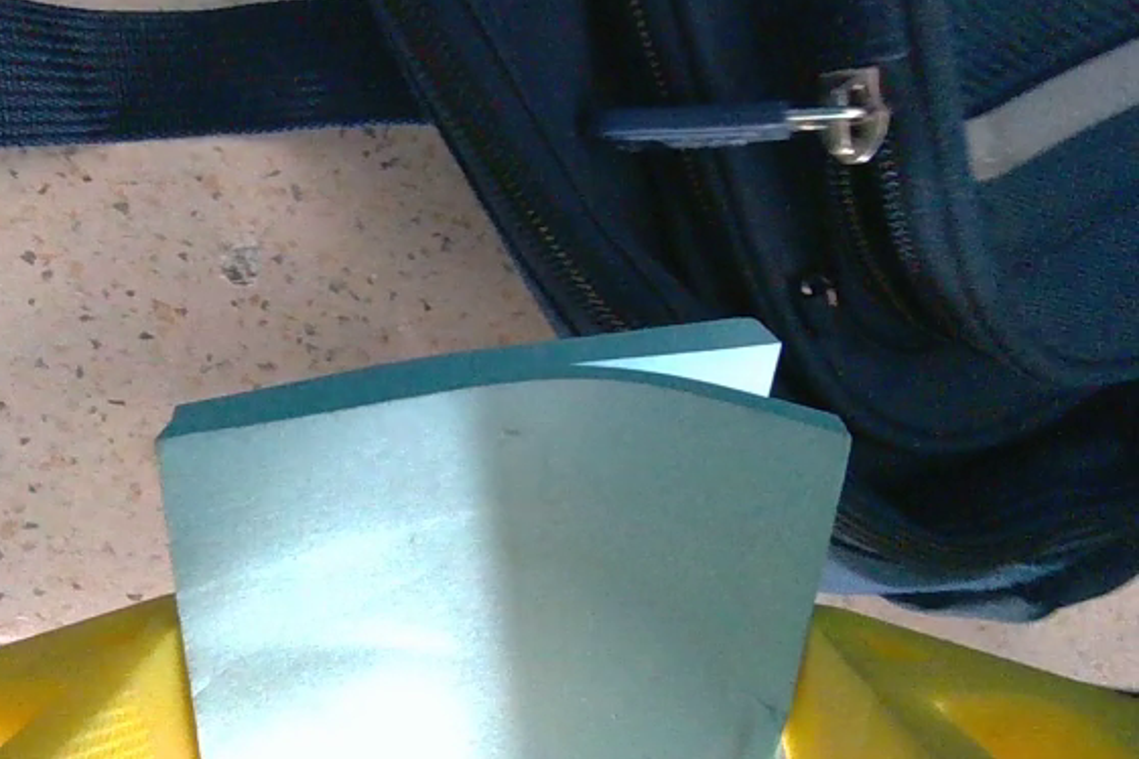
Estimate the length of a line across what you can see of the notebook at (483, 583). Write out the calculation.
Actual span ~ 6.3 cm
Opposite edges: (177, 583), (815, 583)
Apparent span = 815 - 177 = 638 px
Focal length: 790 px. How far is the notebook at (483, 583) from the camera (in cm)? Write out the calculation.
Depth = focal length * actual span / apparent span = 790 * 6.3 / 638 = 7.8 cm
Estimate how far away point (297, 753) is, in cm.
8.3
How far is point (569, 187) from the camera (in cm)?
11.9
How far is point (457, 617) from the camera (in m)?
0.080
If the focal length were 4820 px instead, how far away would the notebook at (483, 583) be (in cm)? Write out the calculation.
Depth = focal length * actual span / apparent span = 4820 * 6.3 / 638 = 47.6 cm
